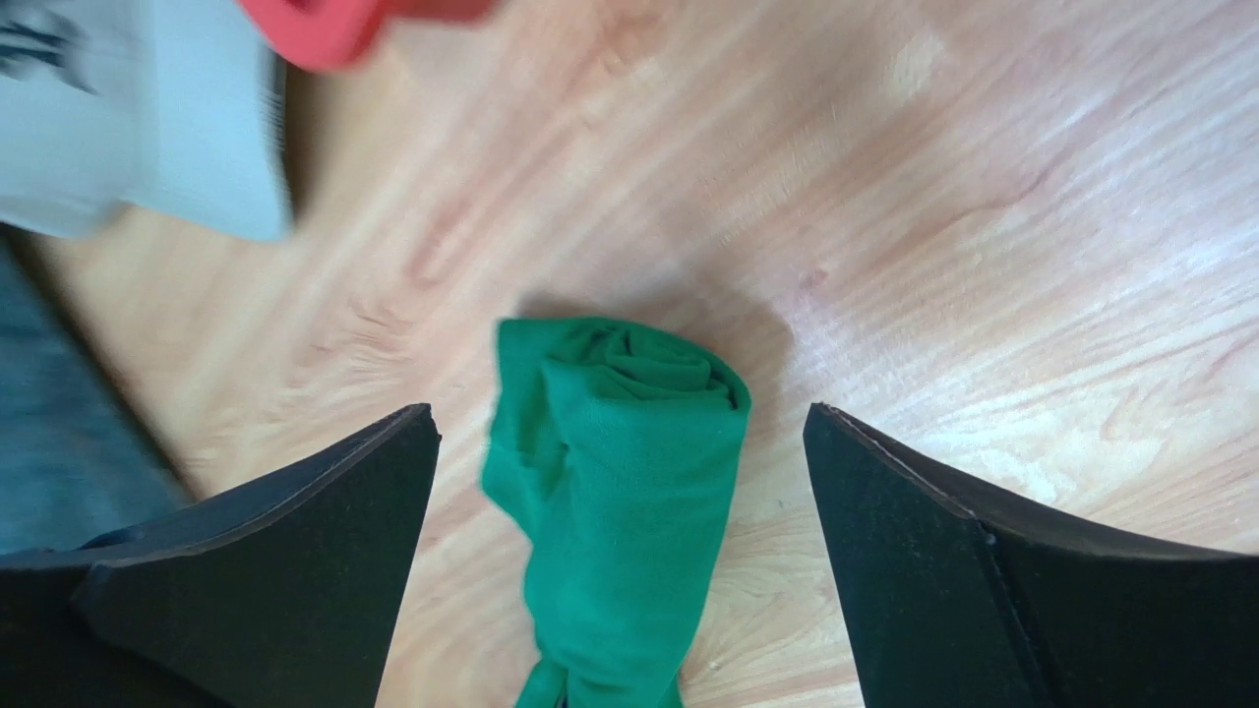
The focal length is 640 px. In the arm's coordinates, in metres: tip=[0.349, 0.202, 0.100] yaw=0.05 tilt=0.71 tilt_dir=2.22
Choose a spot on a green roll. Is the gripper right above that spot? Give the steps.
Green roll: at (618, 431)
Going straight down, the gripper lands at: (731, 330)
Offset right in the image: about -0.015 m
Offset up in the image: about -0.016 m
Image right, in the arm's axes = (cos(yaw), sin(yaw)) = (cos(0.05), sin(0.05)) = (0.999, 0.050)
Image up, in the arm's axes = (-sin(yaw), cos(yaw)) = (-0.050, 0.999)
Move = offset right * image right + offset up * image up = -0.015 * (0.999, 0.050) + (-0.016) * (-0.050, 0.999) = (-0.014, -0.017) m
Target = tip + move = (0.349, 0.202) + (-0.014, -0.017) = (0.335, 0.185) m
Length of the move = sqrt((-0.014)^2 + (-0.017)^2) = 0.022 m
Lined up (within 0.02 m)? 0.022 >= 0.02, so no
